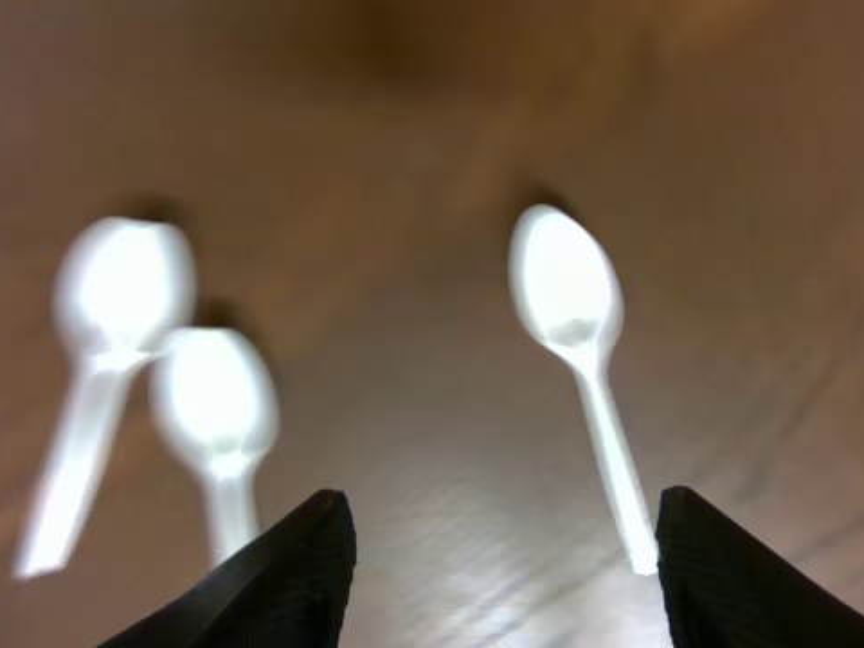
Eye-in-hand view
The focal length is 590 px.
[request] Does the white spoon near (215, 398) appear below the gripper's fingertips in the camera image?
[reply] No.
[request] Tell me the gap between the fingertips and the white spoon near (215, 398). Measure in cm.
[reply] I estimate 20.0cm.
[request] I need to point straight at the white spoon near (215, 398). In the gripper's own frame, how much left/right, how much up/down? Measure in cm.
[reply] Go 12.3cm to the left and 6.5cm down.
